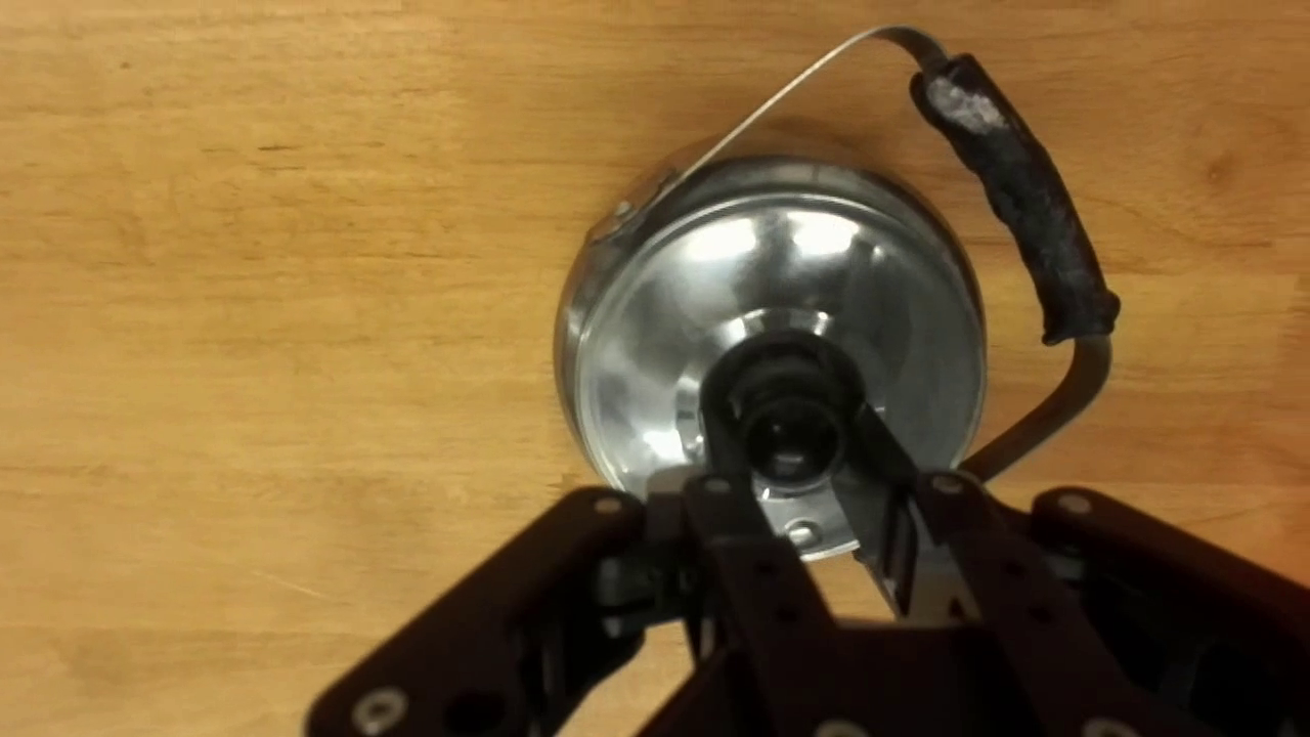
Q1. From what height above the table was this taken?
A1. 23.7 cm.

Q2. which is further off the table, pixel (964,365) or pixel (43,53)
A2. Pixel (964,365).

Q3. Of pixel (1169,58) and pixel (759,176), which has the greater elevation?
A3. Pixel (759,176).

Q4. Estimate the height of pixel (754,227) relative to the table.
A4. 7.0 cm.

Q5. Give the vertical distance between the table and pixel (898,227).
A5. 6.7 cm.

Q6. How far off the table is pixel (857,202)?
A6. 6.6 cm.

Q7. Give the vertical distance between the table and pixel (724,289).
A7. 7.2 cm.

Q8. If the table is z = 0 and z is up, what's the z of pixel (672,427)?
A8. 7.5 cm.

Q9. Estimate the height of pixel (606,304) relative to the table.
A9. 7.0 cm.

